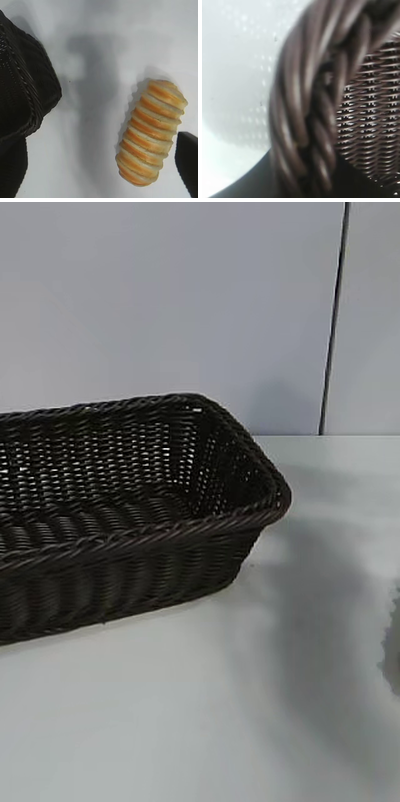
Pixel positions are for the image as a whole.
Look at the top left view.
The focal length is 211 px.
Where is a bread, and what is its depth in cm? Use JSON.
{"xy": [152, 131], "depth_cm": 25.6}
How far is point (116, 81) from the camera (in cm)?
32.1
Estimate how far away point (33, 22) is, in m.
0.379
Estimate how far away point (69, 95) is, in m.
0.357
